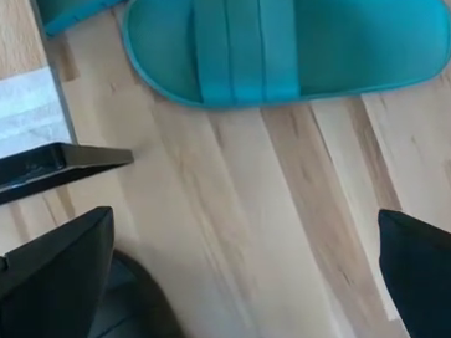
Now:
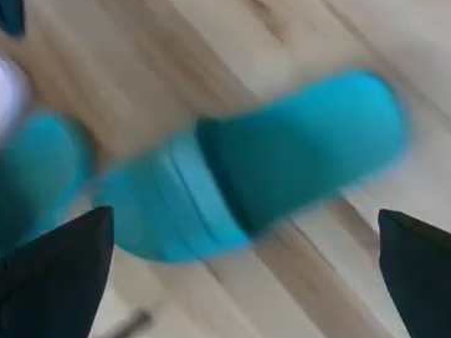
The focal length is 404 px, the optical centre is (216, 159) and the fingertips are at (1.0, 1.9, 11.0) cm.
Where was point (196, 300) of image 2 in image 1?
[188, 151]
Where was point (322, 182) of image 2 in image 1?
[361, 77]
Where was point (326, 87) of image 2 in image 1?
out of view
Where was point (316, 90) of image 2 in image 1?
out of view
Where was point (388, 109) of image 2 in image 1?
[439, 33]
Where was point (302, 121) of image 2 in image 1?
[364, 14]
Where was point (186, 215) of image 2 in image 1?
[249, 55]
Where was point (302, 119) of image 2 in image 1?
[364, 13]
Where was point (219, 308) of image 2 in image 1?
[208, 166]
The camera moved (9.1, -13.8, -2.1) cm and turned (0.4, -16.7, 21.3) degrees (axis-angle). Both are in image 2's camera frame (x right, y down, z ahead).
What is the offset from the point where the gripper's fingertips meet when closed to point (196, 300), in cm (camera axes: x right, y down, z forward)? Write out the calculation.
Same point in image 1: (188, 151)
Lens distortion: small
Corrected for the turn = (188, 151) rotated by (-0.4, 16.7, -21.3) degrees = (304, 142)
Shift in y = 142 - 300 = -158 px
Pixels from centre = 142 - 159 = -17 px
Depth = (focal length * move down - pixels from centre * move ahead) / shift = (404 * (-13.8) - (-17) * (-2.1)) / (-158) = (-5575.2 - 35.7) / (-158) = -5610.9 / (-158) = 35.5 cm
Right of the camera = (x - centre x) * depth / focal length = (196 - 216) * 35.5 / 404 = -1.8 cm
Down from the camera = (y - centre y) * depth / focal length = (300 - 159) * 35.5 / 404 = 12.4 cm
Offset = (right, down, depth) - fingertips = (-1.8, 12.4, 35.5) - (1.0, 1.9, 11.0) = (-2.8, 10.5, 24.5) cm
Would the fingertips close on that exact spot? no
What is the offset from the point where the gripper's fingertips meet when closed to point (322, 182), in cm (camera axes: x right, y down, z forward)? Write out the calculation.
Same point in image 1: (361, 77)
Lens distortion: small
Corrected for the turn = (361, 77) rotated by (-0.4, 16.7, -21.3) degrees = (462, -10)
Shift in y = -10 - 182 = -192 px
Pixels from centre = -10 - 159 = -169 px
Depth = (focal length * move down - pixels from centre * move ahead) / shift = (404 * (-13.8) - (-169) * (-2.1)) / (-192) = (-5575.2 - 354.9) / (-192) = -5930.1 / (-192) = 30.9 cm
Right of the camera = (x - centre x) * depth / focal length = (322 - 216) * 30.9 / 404 = 8.1 cm
Down from the camera = (y - centre y) * depth / focal length = (182 - 159) * 30.9 / 404 = 1.8 cm
Offset = (right, down, depth) - fingertips = (8.1, 1.8, 30.9) - (1.0, 1.9, 11.0) = (7.1, -0.1, 19.9) cm
Would the fingertips close on that exact spot? no
